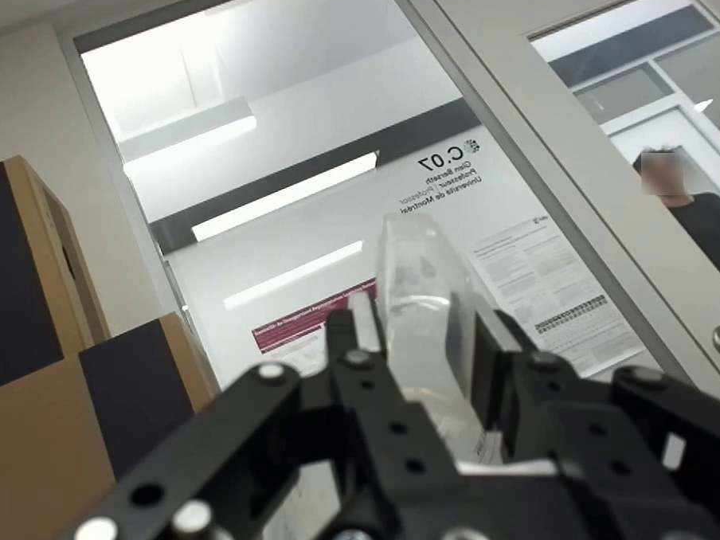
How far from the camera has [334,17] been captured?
2340 millimetres

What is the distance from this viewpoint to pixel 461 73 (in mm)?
1864

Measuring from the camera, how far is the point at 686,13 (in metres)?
2.292

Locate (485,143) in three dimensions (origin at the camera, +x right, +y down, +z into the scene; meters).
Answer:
(0.545, -0.556, 2.632)

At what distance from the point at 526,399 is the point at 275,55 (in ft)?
7.971

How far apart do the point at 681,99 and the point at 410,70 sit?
106.8 centimetres

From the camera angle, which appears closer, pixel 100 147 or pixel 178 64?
pixel 100 147

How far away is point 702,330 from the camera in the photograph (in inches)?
55.59

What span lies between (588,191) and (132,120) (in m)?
1.646

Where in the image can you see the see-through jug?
(425, 277)

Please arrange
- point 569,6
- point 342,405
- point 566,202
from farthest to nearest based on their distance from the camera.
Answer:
point 569,6, point 566,202, point 342,405

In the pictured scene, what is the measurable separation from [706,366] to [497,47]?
1085 millimetres

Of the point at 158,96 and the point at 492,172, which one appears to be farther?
the point at 492,172

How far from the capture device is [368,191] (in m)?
2.523

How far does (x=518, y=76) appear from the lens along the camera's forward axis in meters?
1.810

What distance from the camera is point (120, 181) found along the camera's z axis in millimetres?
1727

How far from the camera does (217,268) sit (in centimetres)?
235.3

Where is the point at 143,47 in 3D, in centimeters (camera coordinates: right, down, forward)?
(-80.3, -82.8, 210.1)
